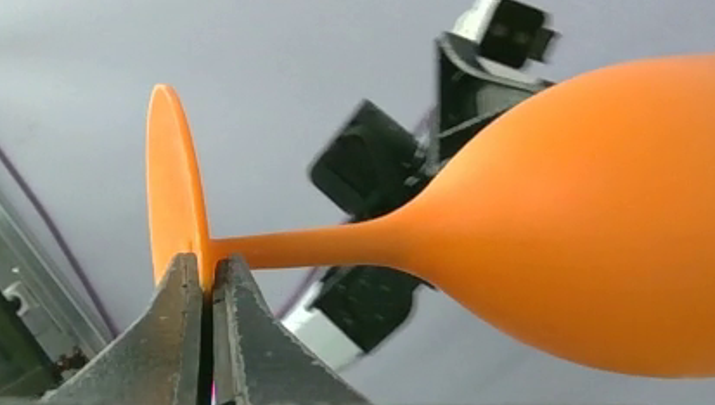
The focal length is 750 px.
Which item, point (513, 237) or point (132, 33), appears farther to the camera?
point (132, 33)

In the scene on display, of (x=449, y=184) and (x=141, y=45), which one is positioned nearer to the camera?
(x=449, y=184)

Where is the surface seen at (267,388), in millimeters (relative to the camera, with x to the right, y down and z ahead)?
(-10, 20, 82)

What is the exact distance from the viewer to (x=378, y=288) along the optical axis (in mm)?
540

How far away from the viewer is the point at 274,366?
0.089 metres

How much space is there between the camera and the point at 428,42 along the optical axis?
2.872 ft

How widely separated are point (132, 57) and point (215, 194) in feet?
0.619

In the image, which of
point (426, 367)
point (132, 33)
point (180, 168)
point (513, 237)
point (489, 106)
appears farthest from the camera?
point (426, 367)

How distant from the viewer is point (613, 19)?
0.893m

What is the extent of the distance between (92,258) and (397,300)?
48.0 cm

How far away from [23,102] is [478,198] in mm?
798

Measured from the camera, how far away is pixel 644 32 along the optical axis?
2.947ft

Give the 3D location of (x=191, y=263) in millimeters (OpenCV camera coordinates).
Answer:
(-30, 11, 132)

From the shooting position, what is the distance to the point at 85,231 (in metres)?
0.866

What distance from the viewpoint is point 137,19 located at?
83.7 cm

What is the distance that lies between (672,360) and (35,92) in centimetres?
81.6

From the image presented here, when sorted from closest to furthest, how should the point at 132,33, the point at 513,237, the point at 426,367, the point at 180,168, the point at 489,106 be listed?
1. the point at 180,168
2. the point at 513,237
3. the point at 489,106
4. the point at 132,33
5. the point at 426,367

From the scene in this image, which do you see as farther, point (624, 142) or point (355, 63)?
point (355, 63)

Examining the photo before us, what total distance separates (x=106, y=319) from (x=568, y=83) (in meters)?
0.796

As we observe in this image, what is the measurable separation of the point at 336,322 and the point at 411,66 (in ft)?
1.359

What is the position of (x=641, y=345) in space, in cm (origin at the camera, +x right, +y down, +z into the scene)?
(5.8, 3.0, 17.0)

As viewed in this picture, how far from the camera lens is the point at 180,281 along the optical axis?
12.0 cm

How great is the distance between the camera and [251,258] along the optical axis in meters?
0.156
